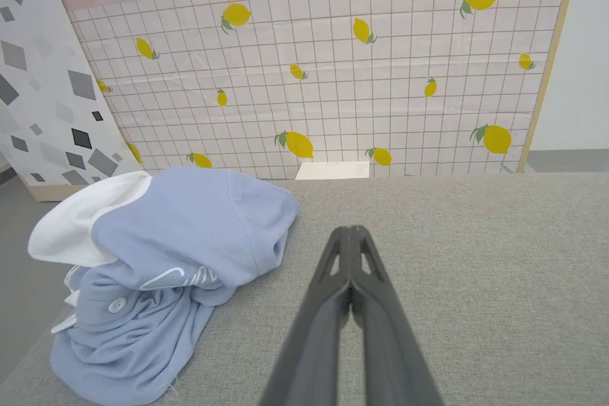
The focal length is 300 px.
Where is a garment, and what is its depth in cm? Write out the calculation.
Pixel: (172, 268)
Edge pixels: (51, 365), (224, 169)
Size in the image = √((224 − 51)² + (365 − 169)²) = 261 px
Real size ≈ 20.0 cm
Depth = focal length × real size / size in the image = 300 × 20.0 / 261 = 23.0 cm
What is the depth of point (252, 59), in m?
0.798
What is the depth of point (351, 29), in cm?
73.9
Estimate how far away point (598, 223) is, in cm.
31.3
